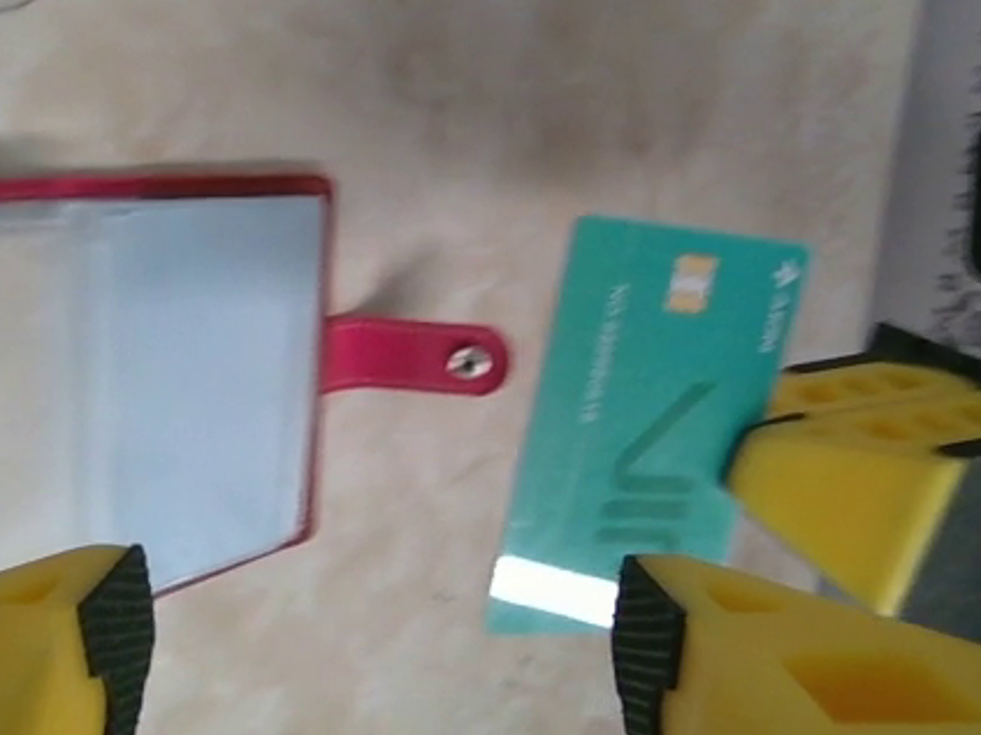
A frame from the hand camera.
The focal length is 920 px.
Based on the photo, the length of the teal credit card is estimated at 8.4 cm.
